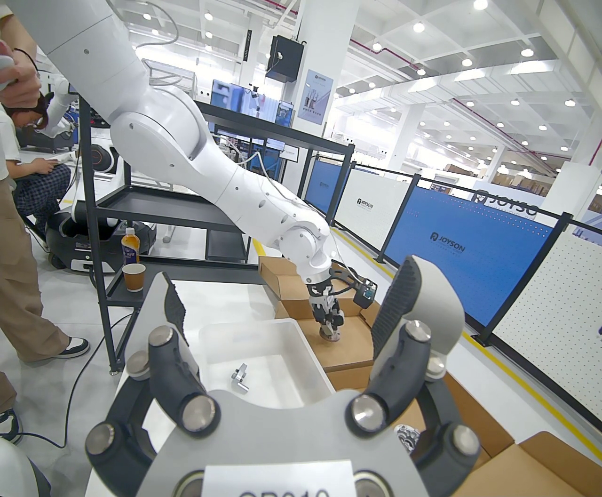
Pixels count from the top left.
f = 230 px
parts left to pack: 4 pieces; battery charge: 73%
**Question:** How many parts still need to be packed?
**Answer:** There are 4 pieces left to pack.

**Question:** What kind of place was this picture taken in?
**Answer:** A bright, industrial-looking indoor hall

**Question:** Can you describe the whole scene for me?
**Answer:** A gripper in the foreground faces a white tray with a small metal part in it, while a white robot arm reaches into an open cardboard box nearby. Behind them are a black shelf with a bottle and a paper cup, some people on the left, and a row of blue and white barrier panels. It all takes place in a large, bright indoor hall.

**Question:** Between the spot at pixel (411, 128) and the spot at pixel (329, 334), which is further from where the shot was taken?
**Answer:** The spot at pixel (411, 128)

**Question:** Estimate the distance that separates the spot at pixel (411, 128) and the spot at pixel (329, 334). [centimetres] Roughly is fine. Spell it out.
**Answer:** Six hundred one centimetres

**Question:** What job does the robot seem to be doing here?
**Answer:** Sorting or packing metal parts

